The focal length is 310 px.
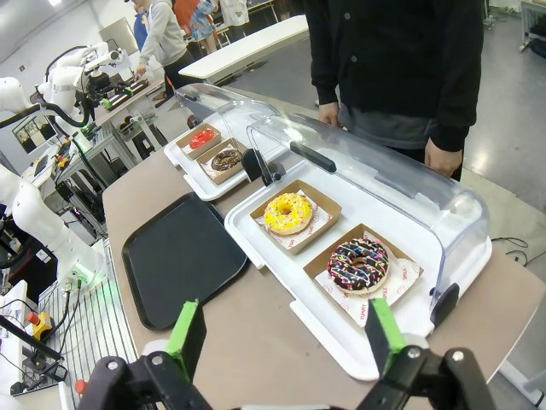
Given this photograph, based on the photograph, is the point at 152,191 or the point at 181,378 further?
the point at 152,191

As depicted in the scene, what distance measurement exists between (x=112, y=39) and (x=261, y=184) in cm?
442.0

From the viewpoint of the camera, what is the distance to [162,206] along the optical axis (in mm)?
819

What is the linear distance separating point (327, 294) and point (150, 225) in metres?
0.529

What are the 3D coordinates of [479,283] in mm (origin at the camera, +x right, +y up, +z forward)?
(310, -108, 384)

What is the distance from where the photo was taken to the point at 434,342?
35.7 centimetres

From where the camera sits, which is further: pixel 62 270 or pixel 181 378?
pixel 62 270

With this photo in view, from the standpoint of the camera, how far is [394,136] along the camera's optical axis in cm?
71.2

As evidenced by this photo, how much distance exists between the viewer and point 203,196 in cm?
73.7

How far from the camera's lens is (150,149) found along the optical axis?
2684 millimetres

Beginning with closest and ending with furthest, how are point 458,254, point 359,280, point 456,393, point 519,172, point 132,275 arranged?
point 456,393, point 458,254, point 359,280, point 132,275, point 519,172

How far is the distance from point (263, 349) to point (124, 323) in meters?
0.531

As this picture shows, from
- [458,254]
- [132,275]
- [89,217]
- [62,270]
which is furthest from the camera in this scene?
[89,217]

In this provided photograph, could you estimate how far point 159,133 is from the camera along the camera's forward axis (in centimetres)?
259.2

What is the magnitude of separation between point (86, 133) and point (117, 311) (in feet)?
6.153

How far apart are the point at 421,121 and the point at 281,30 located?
163.1 cm

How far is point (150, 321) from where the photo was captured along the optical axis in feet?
1.817

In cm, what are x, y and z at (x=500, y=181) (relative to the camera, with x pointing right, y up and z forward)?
(129.2, 16.9, 141.5)

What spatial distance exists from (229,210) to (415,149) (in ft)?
1.603

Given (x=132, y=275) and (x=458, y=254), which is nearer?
(x=458, y=254)

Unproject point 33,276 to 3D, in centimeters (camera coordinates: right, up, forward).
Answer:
(-157.6, -42.7, 155.4)

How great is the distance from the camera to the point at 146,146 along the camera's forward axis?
264.2 cm

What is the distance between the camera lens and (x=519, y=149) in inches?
58.63
